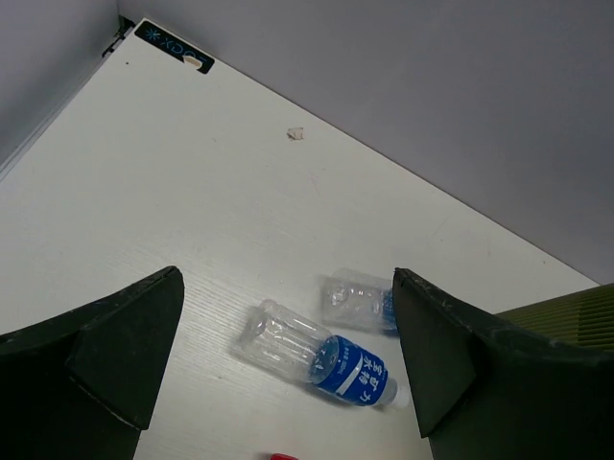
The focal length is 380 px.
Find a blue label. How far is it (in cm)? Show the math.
Location: (357, 380)
Endpoints: (338, 397), (362, 349)
Span in the image = sqrt((362 - 338)**2 + (397 - 349)**2) = 54 px
Real span ~ 5.8 cm
Distance = focal length * real span / span in the image = 380 * 5.8 / 54 = 40.8 cm
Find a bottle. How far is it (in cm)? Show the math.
Location: (280, 340)
Endpoints: (247, 324), (406, 404)
Span in the image = sqrt((406 - 247)**2 + (404 - 324)**2) = 178 px
Real span ~ 20.8 cm
Distance = focal length * real span / span in the image = 380 * 20.8 / 178 = 44.4 cm
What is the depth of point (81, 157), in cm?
43.7
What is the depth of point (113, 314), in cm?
9.6
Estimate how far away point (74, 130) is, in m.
0.444
